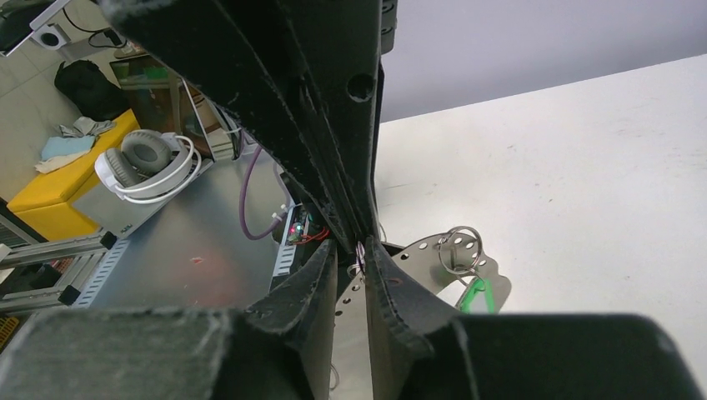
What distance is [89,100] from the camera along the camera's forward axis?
2440 mm

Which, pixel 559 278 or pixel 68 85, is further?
pixel 68 85

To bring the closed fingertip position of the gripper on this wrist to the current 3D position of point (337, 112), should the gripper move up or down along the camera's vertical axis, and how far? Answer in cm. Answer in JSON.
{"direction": "up", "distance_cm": 4.4}

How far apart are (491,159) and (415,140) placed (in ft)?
0.492

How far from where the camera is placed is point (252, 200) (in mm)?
679

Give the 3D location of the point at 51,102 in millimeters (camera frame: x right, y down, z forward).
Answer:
(-2005, -663, 2358)

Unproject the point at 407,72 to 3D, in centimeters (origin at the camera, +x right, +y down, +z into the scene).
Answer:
(10.7, -26.3, 72.0)

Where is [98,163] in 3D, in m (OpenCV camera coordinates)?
(-0.528, -0.081, 0.738)

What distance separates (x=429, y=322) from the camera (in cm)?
6.9

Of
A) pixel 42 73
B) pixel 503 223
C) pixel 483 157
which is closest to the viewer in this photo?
pixel 503 223

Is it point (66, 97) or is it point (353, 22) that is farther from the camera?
point (66, 97)

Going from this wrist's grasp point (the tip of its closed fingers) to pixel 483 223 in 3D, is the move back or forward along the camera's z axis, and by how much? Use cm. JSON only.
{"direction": "forward", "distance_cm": 33.8}

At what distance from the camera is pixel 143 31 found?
7.0 cm

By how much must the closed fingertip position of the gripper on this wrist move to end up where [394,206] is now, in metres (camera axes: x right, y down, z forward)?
(0.064, -0.013, 0.411)

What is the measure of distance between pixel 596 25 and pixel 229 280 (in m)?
0.771

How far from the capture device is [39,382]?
29mm

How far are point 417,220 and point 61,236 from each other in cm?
233.9

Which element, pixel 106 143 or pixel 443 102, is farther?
pixel 106 143

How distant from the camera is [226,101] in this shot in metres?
0.096

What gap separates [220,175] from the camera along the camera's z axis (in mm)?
775

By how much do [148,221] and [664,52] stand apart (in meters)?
1.050

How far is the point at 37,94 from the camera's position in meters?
2.293

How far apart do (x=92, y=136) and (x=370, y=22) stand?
2.850m

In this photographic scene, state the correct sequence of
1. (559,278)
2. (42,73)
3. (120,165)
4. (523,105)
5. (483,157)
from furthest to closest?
(42,73) → (120,165) → (523,105) → (483,157) → (559,278)

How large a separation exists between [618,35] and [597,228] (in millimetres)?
445

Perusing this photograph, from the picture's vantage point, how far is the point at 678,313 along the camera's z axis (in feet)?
1.130

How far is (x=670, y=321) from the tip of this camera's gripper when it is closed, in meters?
0.372
